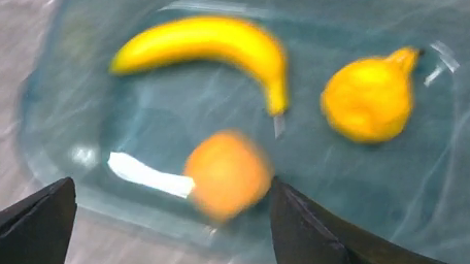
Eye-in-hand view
Q1. The curved yellow banana is to the right of the end effector, true? Answer yes or no.
A1. Yes

Q2. Compute the distance between the fingertips and the yellow lemon-like fruit. Tell me briefly.
A2. roughly 20.4 cm

Q3. Please estimate how far the curved yellow banana lies ahead of the gripper tips along its pointing axis. Tell me briefly.
A3. Roughly 20.5 cm.

